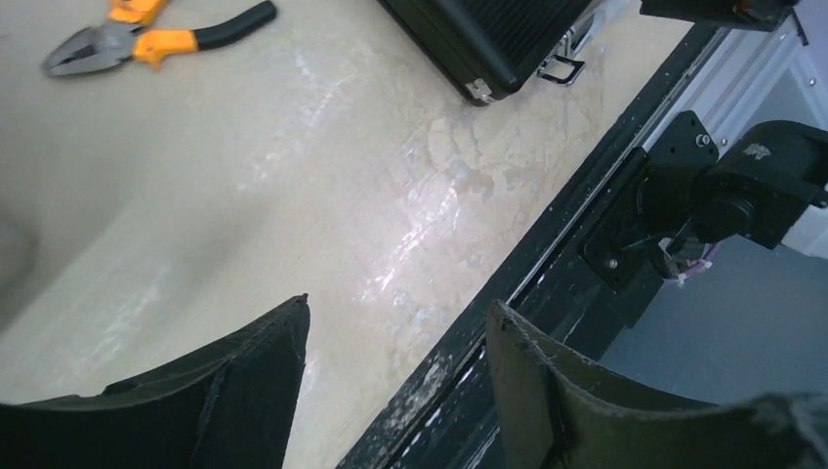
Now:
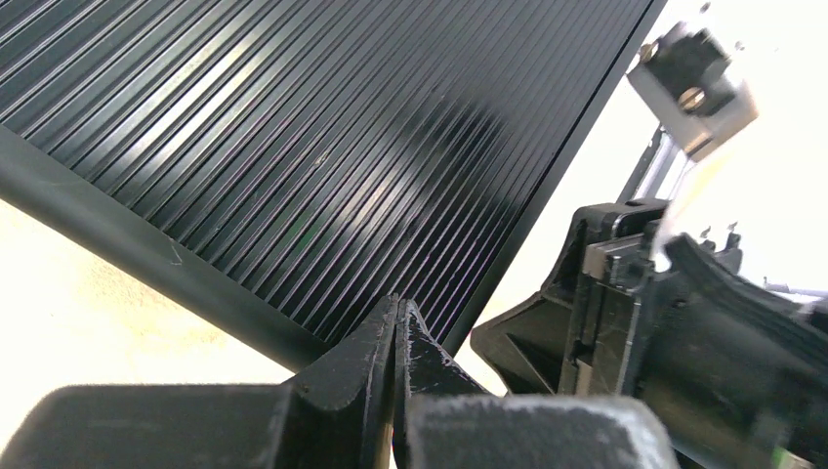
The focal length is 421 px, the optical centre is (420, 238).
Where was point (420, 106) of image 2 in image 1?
out of view
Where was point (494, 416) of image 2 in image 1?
on the gripper
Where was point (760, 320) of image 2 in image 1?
moved
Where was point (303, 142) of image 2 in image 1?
out of view
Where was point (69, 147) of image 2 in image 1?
out of view
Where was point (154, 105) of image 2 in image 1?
out of view
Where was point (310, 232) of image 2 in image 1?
out of view
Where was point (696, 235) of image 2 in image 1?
out of view
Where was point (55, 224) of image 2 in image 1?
out of view
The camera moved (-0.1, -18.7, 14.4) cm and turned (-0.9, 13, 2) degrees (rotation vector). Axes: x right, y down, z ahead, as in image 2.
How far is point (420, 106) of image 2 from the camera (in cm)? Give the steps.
In image 1: out of view, so can't triangulate
Depth by eye ≈ 15.2 cm
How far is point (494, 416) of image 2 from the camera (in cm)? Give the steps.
In image 1: it moves with the camera, so can't triangulate
Depth by eye ≈ 3.2 cm
